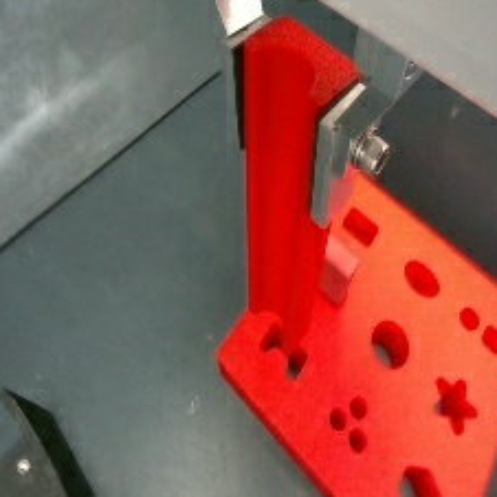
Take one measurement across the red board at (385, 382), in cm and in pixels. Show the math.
Actual size ≈ 23.6 cm
Edges: (309, 474), (478, 271)
Size in pixels = sqrt((478 - 309)^2 + (474 - 271)^2) = 264 px
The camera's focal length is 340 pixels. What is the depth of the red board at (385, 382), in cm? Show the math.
Distance from the camera = focal length * actual size / size in pixels = 340 * 23.6 / 264 = 30.4 cm
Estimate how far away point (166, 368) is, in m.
0.360
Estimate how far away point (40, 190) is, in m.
0.420
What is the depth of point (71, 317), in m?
0.377
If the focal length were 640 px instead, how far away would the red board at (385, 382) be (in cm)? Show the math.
Distance from the camera = focal length * actual size / size in pixels = 640 * 23.6 / 264 = 57.2 cm
